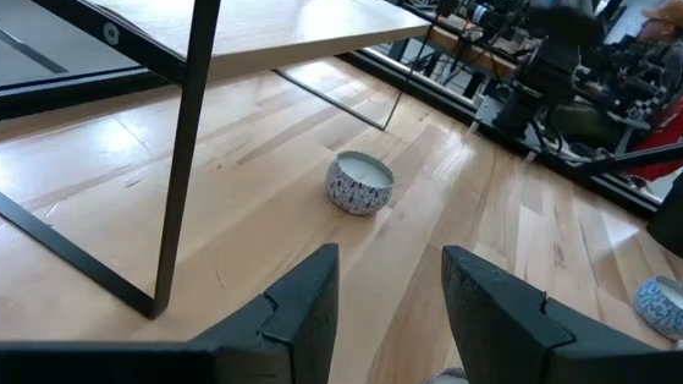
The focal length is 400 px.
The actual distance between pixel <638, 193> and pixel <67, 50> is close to 0.86 m.
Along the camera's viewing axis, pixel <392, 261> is 0.33 m out.
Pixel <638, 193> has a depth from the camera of 0.69 m.
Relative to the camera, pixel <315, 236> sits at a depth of 0.32 m.
